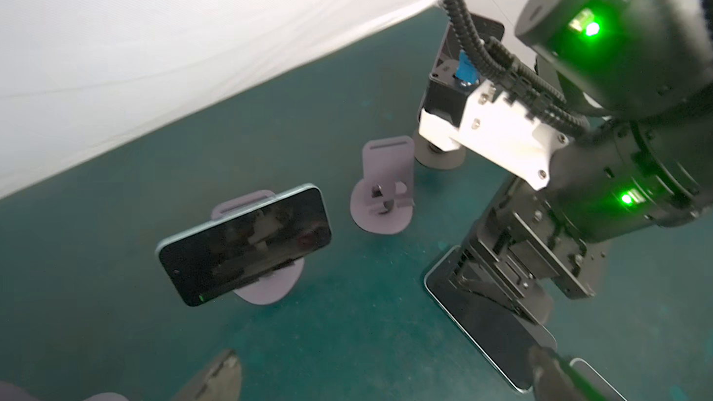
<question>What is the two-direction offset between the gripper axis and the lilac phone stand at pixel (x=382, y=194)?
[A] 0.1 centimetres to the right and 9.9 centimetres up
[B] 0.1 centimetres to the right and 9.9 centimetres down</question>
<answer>[B]</answer>
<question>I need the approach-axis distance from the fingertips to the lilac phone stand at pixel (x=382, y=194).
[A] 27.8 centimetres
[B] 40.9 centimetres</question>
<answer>[A]</answer>
